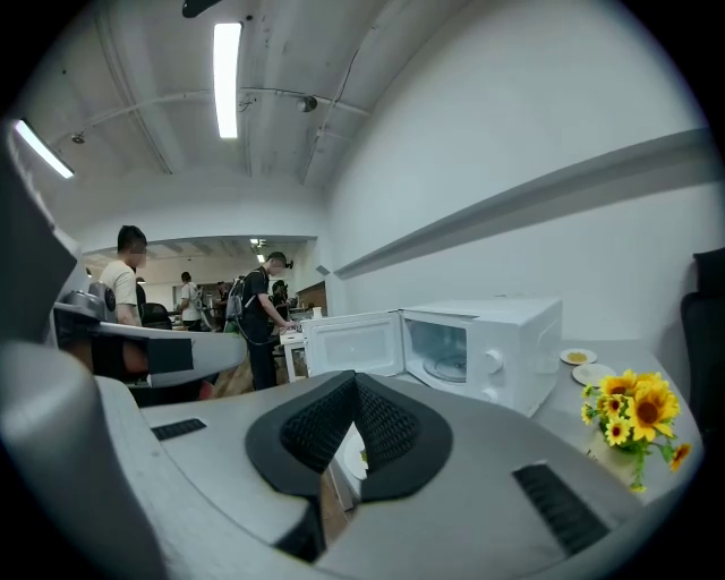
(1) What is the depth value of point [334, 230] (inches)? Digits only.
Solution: 103.6
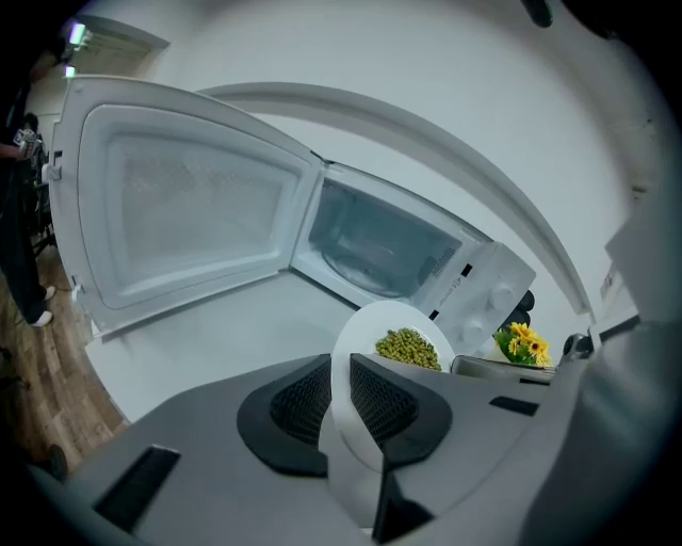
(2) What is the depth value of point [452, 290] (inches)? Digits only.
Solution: 10.3
